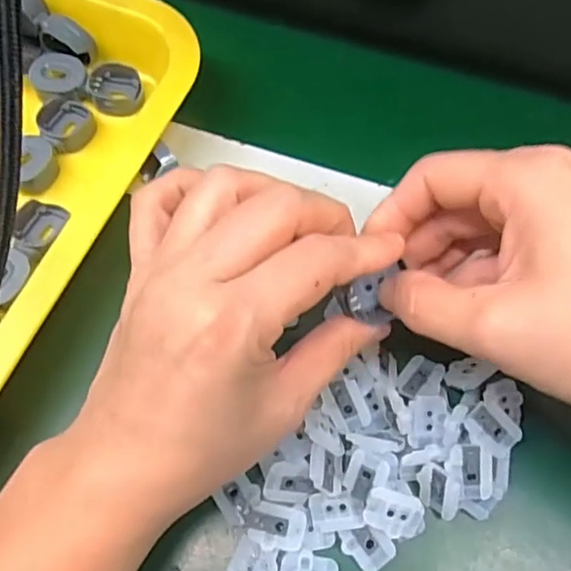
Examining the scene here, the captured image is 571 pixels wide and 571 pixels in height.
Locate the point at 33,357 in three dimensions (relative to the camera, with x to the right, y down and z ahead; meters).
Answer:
(-0.103, 0.029, 0.241)

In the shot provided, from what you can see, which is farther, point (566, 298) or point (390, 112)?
point (390, 112)

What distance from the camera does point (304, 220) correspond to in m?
0.187

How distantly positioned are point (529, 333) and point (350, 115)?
0.725ft

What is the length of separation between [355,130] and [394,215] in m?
0.161

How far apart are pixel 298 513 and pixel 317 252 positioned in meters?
0.110

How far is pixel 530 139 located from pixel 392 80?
0.085 m

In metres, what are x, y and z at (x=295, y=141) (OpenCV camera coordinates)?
(0.006, -0.088, 0.360)

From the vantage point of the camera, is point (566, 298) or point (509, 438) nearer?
point (566, 298)

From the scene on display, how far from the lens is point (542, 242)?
0.167 m

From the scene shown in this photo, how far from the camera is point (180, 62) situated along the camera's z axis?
29.0cm

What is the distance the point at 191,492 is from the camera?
192mm

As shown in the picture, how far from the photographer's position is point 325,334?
0.210 meters

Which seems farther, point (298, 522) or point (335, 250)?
point (298, 522)

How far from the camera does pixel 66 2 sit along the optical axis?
310 millimetres

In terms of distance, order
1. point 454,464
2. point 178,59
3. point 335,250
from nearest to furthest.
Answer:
point 335,250 < point 454,464 < point 178,59

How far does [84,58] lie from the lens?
31.3 cm

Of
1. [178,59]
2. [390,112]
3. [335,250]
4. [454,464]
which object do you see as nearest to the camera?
[335,250]

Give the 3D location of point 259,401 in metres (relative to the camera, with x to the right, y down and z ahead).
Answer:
(-0.008, 0.037, 0.187)

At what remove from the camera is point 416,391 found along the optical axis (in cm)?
24.6

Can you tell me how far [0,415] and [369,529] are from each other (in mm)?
151

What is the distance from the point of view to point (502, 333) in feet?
0.555

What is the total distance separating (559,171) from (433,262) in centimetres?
6.8
